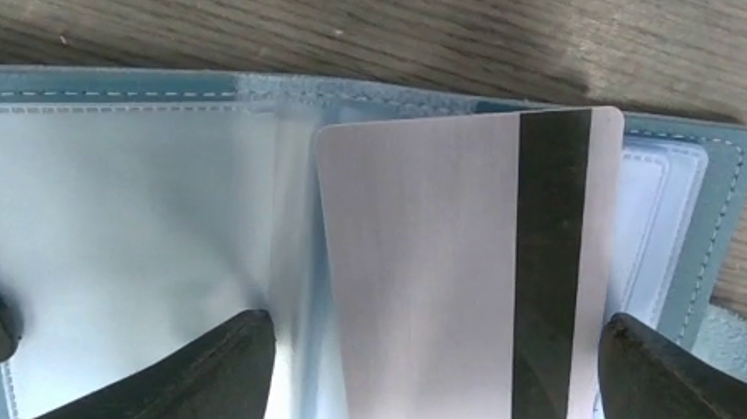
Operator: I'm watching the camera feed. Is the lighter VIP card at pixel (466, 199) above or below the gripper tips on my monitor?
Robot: above
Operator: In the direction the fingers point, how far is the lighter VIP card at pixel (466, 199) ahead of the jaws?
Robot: 8 millimeters
